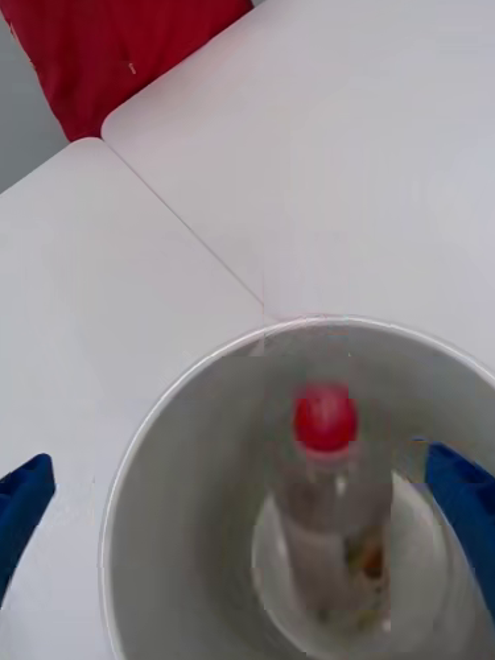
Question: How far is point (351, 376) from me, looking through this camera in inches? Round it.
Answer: It's 12in away.

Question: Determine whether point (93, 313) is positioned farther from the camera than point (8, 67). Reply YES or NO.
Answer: NO

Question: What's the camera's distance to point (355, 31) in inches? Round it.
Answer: Looks like 26in.

